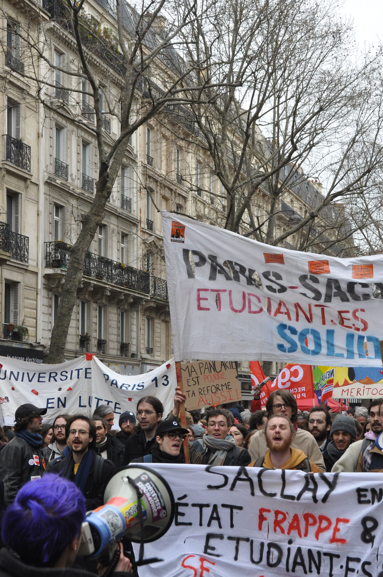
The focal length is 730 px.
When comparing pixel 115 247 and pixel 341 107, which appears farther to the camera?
pixel 115 247

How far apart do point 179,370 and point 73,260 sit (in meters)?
8.67

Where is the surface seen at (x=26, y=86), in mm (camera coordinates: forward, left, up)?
(24734, 5484, 6703)

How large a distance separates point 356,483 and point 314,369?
37.2 feet

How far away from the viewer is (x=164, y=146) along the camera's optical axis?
34.1m

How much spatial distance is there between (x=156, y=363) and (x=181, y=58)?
17.7 m

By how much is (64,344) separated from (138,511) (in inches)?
442

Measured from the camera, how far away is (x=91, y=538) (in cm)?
216

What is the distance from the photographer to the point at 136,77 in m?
14.1

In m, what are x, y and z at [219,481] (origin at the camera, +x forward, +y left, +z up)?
(4.66, -0.18, -1.23)

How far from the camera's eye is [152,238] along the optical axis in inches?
1346

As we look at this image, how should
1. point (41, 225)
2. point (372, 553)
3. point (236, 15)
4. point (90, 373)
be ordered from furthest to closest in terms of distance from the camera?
1. point (41, 225)
2. point (236, 15)
3. point (90, 373)
4. point (372, 553)

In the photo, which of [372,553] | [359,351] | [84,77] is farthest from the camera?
[84,77]

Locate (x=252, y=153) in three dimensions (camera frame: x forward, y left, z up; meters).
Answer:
(20.94, -1.73, 3.84)

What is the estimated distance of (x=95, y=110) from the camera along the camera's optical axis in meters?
13.9

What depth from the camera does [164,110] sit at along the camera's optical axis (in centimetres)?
1900

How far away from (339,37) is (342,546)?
16724 millimetres

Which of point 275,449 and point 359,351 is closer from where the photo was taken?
point 275,449

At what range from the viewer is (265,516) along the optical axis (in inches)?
178

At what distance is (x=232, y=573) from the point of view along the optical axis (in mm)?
4490

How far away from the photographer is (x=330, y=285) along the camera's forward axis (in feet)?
18.7

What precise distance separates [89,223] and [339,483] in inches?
388
